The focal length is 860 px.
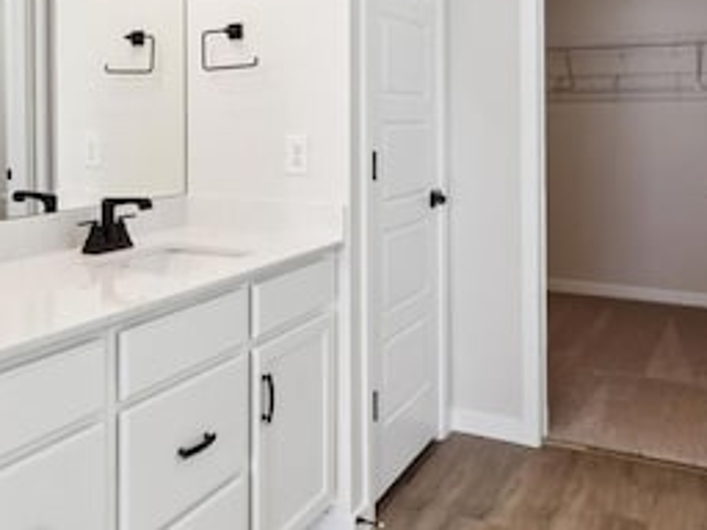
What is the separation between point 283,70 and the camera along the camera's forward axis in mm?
2531

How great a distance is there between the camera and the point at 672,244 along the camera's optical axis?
5.81 m

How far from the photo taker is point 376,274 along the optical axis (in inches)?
108

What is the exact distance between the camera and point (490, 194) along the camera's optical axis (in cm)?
339

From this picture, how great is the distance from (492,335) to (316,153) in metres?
1.29

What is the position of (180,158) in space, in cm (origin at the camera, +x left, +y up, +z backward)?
(56, 34, -271)

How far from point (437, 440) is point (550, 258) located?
2.96m

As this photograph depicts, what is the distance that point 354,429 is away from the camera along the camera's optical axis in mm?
2626

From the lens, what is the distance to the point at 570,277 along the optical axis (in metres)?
6.12

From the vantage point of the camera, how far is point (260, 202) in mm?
2618

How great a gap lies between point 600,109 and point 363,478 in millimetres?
3916

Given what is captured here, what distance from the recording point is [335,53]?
245cm

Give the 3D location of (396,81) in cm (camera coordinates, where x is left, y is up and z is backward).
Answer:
(-14, 61, -284)

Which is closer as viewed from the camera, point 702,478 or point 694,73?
point 702,478

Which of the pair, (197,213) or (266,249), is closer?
(266,249)

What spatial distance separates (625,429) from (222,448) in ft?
6.97

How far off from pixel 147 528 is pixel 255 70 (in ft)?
4.59

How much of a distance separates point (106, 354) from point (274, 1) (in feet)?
4.49

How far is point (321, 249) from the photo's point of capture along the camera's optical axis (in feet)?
7.73

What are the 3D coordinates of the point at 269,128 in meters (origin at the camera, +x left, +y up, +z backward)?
(0.26, 0.42, -2.58)

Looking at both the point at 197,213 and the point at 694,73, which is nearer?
the point at 197,213

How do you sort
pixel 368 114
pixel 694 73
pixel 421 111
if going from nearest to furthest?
1. pixel 368 114
2. pixel 421 111
3. pixel 694 73

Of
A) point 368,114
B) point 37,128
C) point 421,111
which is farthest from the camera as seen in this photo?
point 421,111
